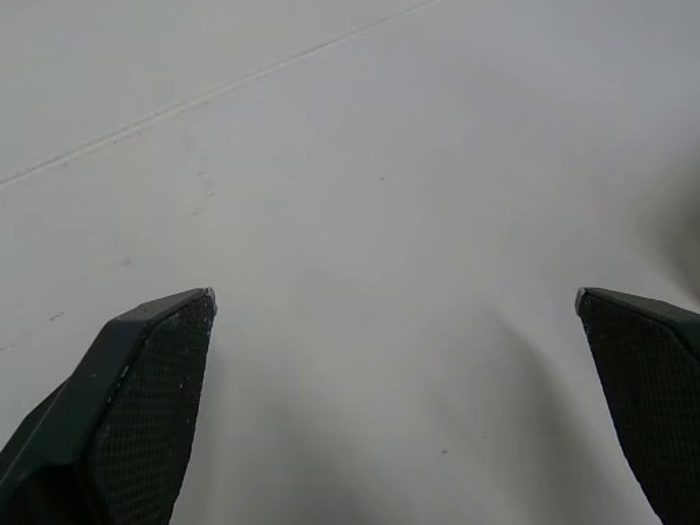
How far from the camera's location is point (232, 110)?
198 mm

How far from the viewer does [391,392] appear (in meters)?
0.125

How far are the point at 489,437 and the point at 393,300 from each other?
0.042m

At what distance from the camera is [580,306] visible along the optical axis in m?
0.101

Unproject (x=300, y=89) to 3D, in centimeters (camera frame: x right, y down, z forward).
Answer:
(-1.9, -6.5, 20.4)

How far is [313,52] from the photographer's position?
0.221m

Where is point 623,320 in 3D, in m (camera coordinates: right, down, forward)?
(0.044, 0.009, 0.086)

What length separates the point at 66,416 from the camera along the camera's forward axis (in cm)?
6.0

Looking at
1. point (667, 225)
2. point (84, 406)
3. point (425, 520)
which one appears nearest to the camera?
point (84, 406)

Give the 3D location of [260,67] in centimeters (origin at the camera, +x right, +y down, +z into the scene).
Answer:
(-3.6, -7.8, 21.5)

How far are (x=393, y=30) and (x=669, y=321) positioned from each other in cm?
18.8

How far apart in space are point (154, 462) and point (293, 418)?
0.054 metres

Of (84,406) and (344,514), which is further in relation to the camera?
(344,514)

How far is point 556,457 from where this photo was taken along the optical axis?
0.365ft

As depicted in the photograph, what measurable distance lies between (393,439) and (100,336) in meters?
0.070

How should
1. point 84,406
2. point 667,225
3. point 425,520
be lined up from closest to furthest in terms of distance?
point 84,406, point 425,520, point 667,225

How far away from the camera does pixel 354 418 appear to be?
0.121 m

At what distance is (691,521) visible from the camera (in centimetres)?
6.8

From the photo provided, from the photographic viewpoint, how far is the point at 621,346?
0.087 meters

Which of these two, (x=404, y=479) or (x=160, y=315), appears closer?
(x=160, y=315)

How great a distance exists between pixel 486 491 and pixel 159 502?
6.8 cm

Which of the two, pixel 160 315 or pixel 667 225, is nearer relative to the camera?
pixel 160 315
